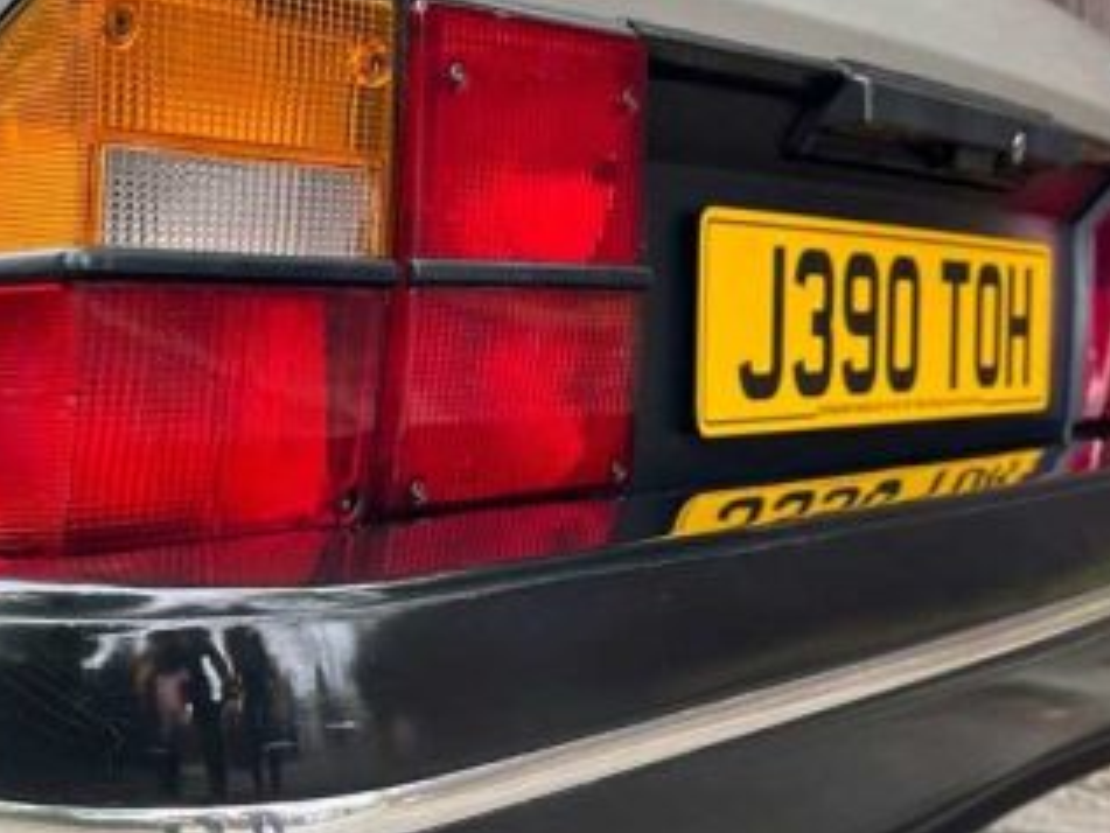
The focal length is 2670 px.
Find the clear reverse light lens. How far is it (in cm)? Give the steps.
Position in the image: (232, 204)
Edges: (103, 197), (372, 215)
Size in the image = sqrt((372 - 103)^2 + (215 - 197)^2) = 270 px
Actual size: about 10.9 cm
Distance = focal length * actual size / size in the image = 2670 * 10.9 / 270 = 107.8 cm
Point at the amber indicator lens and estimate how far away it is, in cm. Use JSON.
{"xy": [152, 120], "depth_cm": 105.6}
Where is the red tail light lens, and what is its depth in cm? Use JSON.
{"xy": [215, 295], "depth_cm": 107.5}
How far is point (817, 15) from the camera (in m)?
1.39
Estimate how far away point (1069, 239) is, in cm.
172.1
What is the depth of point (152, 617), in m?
0.97
